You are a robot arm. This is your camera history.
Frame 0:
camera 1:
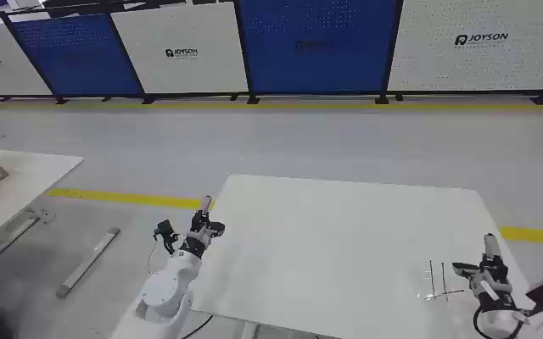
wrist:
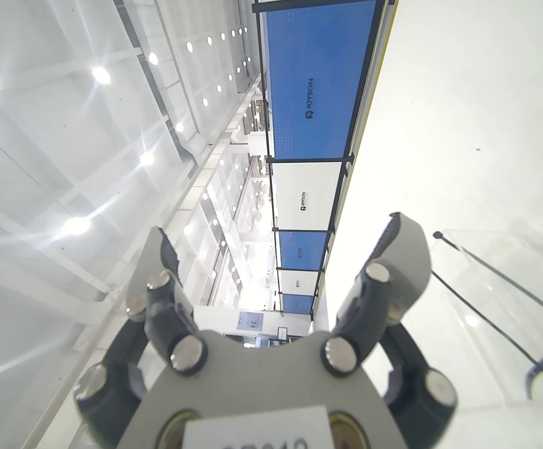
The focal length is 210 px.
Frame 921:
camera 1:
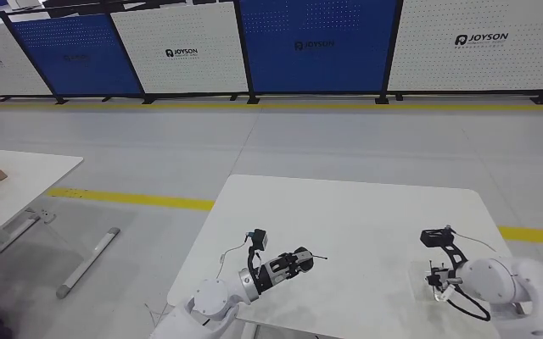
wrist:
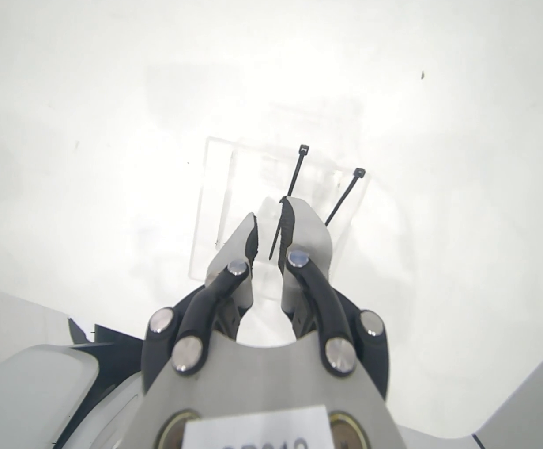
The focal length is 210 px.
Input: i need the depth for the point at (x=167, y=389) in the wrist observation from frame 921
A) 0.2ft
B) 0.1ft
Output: A) 0.2ft
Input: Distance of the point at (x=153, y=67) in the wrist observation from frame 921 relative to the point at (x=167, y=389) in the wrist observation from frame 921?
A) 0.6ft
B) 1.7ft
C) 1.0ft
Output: A) 0.6ft
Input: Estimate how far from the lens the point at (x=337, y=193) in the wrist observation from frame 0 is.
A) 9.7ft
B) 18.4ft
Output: A) 9.7ft
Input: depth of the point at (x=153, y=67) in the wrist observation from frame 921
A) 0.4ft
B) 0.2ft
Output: A) 0.4ft
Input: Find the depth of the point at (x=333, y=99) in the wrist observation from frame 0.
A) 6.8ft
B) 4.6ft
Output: A) 6.8ft
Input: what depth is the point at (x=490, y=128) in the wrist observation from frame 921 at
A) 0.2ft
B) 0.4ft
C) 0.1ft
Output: B) 0.4ft
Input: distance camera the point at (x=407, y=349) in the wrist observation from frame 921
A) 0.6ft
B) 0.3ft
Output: A) 0.6ft
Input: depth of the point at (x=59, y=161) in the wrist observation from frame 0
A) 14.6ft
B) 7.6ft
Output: A) 14.6ft
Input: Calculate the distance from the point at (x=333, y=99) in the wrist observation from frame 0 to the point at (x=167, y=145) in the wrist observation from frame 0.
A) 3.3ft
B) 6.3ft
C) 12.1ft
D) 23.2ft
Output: D) 23.2ft
